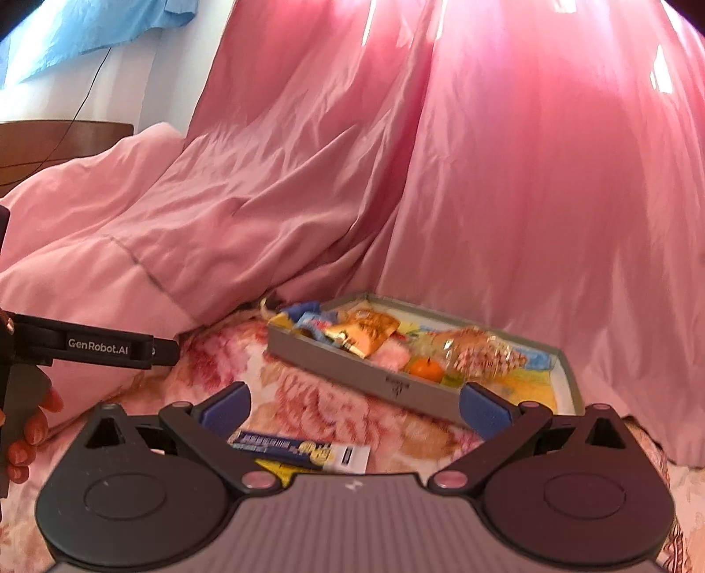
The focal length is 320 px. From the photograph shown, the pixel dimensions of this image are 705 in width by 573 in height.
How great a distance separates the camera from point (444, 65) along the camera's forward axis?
40.0 centimetres

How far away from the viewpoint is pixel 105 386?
274mm

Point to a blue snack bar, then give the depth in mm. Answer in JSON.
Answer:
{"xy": [304, 449], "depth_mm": 286}

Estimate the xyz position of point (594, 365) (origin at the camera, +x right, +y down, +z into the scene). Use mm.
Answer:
(380, 95, 412)

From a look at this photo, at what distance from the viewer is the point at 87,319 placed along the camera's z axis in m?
0.260

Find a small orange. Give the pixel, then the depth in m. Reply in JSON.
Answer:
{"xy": [425, 368], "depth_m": 0.318}

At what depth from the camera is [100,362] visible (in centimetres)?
14.0

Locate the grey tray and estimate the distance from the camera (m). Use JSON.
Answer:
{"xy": [396, 383], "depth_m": 0.286}

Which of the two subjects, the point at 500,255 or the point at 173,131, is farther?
the point at 173,131

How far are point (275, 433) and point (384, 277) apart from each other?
1.024ft

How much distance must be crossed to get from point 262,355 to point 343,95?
496mm

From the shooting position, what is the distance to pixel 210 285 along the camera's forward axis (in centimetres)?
37.7

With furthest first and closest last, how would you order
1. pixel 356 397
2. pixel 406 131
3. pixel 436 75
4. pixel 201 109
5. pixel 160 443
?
pixel 201 109 → pixel 406 131 → pixel 436 75 → pixel 356 397 → pixel 160 443

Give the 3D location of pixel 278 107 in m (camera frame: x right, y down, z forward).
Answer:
(-0.172, -0.443, 0.618)

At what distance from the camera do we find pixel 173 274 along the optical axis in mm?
353

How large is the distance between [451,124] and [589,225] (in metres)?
0.278

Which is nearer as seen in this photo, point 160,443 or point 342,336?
point 160,443

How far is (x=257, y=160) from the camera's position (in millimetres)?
622

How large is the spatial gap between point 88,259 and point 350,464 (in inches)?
14.36

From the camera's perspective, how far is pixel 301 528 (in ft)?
0.143
